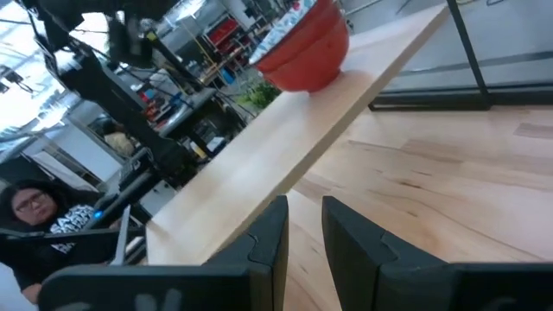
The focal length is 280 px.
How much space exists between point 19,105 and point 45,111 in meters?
0.238

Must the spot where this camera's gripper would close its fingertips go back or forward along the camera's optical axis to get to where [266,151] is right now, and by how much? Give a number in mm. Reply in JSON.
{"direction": "forward", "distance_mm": 188}

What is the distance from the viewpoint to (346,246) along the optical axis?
0.256 ft

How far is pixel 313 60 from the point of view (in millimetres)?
287

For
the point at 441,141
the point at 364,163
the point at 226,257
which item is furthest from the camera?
the point at 364,163

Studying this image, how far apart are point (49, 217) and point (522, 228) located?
1844mm

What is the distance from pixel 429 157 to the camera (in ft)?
1.148

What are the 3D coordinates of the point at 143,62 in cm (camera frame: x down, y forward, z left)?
(-11.7, 34.5, 16.5)

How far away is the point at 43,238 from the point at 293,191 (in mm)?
552

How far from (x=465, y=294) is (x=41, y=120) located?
431.0cm

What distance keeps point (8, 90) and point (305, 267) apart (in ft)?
13.909

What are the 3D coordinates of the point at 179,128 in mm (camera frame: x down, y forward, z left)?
(-119, 1162, 408)

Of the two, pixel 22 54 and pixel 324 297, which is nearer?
pixel 324 297

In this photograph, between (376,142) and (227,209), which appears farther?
(376,142)

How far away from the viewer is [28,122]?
322.1 cm

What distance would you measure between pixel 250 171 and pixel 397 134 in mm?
257

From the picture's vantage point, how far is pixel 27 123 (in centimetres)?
321.7

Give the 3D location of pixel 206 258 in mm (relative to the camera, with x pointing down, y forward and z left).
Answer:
(78, 214, 54)

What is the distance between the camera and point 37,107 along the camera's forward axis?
3258 millimetres

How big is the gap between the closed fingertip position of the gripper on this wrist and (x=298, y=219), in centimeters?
32.0

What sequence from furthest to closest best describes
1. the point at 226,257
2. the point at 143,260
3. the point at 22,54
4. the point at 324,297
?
the point at 22,54 > the point at 143,260 > the point at 324,297 > the point at 226,257

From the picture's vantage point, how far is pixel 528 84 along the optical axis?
1.029 ft

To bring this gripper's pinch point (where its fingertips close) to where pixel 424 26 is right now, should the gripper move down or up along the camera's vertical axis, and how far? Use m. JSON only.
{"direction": "up", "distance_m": 0.151}

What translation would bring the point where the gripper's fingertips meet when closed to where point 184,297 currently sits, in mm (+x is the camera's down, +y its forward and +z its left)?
(0, -73, 23)

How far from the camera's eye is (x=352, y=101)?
0.847ft

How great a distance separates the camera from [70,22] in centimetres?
36.3

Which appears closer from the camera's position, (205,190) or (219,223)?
(219,223)
